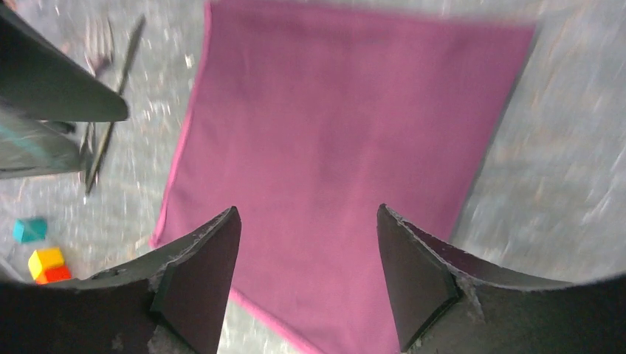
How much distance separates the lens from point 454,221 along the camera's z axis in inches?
7.79

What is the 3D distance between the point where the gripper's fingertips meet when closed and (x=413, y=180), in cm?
9.2

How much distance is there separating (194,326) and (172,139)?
258mm

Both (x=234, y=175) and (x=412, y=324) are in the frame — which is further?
(x=234, y=175)

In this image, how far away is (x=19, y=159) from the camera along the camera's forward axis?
12.6 cm

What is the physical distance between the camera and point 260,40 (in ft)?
0.87

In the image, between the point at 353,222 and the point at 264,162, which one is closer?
the point at 353,222

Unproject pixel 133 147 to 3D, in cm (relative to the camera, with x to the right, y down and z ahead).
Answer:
(-19.1, -3.3, 34.2)

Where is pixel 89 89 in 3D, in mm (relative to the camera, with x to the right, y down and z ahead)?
(-136, -54, 193)

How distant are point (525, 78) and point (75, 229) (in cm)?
48.5

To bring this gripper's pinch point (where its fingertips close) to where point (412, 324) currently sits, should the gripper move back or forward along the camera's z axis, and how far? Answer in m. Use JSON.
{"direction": "back", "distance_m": 0.049}

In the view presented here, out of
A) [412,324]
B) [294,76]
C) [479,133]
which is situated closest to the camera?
[412,324]

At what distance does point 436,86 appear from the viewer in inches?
7.97

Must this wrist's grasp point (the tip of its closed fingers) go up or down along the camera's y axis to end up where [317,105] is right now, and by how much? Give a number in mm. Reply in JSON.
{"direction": "up", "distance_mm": 71}

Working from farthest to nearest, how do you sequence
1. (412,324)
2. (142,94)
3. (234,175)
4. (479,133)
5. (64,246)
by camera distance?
(64,246) → (142,94) → (234,175) → (479,133) → (412,324)

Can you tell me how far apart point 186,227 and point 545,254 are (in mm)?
280

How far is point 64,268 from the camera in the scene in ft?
1.32

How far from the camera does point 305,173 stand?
24.6cm

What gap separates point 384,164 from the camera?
0.714 ft

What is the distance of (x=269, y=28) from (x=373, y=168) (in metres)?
0.14

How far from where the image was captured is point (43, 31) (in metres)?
0.43

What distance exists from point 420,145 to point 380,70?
2.33 inches

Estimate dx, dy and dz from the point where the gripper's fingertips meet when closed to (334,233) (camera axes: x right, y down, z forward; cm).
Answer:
(1.9, 2.4, 8.5)

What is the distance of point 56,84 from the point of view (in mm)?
187

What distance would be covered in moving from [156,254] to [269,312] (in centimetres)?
19.0

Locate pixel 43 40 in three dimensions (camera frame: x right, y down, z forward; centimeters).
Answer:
(-15.3, -7.8, 18.0)

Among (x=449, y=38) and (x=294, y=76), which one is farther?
(x=294, y=76)
